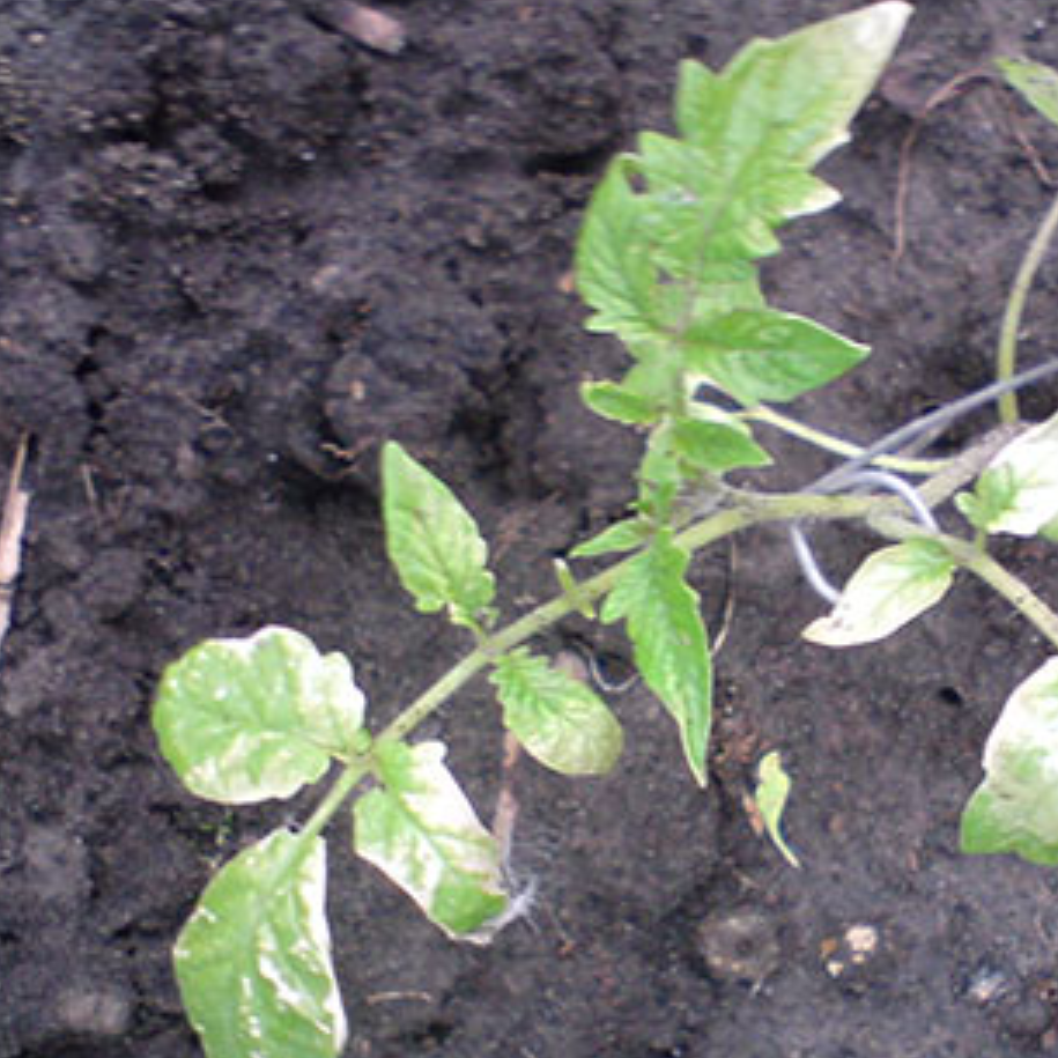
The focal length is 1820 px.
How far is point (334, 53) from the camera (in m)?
0.326
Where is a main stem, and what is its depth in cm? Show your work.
Location: (570, 605)
Opposite edges: (300, 834), (889, 501)
Size in pixels = sqrt((889 - 300)**2 + (834 - 501)**2) = 677 px
True size ~ 10.6 cm
Depth = focal length * true size / size in pixels = 1820 * 10.6 / 677 = 28.5 cm
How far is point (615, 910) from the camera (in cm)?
32.1
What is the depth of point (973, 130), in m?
0.347
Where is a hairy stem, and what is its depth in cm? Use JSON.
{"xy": [1042, 251], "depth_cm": 32.7}
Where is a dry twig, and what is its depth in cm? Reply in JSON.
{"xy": [5, 567], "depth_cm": 31.3}
